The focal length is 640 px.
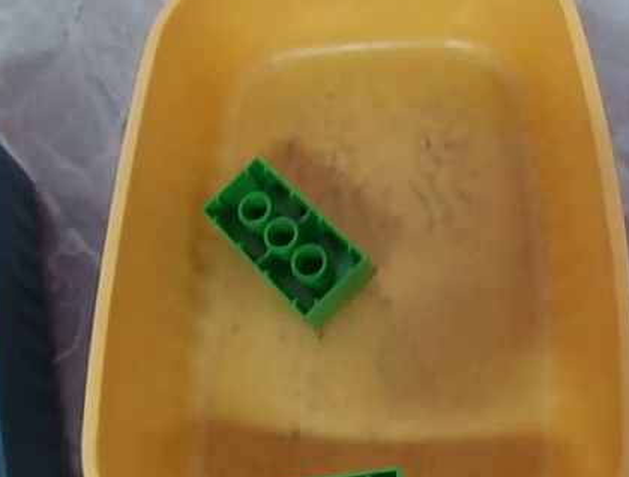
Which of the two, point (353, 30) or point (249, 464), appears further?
point (353, 30)

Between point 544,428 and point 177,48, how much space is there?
0.202m

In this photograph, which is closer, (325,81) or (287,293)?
(287,293)

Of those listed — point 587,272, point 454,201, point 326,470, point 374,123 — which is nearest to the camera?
point 587,272

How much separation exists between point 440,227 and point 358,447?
91 mm

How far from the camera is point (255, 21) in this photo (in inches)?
10.66

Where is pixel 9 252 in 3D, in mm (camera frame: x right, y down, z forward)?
(-122, 5, 235)

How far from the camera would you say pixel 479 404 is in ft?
0.722

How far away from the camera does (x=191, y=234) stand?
0.251 m

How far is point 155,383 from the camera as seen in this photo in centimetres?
21.5

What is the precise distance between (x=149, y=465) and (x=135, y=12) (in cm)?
25.1

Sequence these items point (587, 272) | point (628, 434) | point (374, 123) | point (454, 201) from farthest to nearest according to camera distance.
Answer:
point (374, 123) → point (454, 201) → point (587, 272) → point (628, 434)

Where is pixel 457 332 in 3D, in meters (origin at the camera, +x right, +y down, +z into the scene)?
(0.053, 0.034, 0.232)

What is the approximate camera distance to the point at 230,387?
0.787 feet

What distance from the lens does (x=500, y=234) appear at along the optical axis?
0.795 feet

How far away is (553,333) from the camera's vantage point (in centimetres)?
22.0

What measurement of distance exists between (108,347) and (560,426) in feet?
0.512

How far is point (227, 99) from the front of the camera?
0.283 m

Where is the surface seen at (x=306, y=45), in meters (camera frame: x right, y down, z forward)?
(-0.003, -0.089, 0.285)

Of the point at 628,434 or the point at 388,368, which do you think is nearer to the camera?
the point at 628,434

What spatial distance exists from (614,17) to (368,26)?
0.417 feet

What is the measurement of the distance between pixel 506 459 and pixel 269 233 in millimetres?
121

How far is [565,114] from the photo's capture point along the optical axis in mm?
216
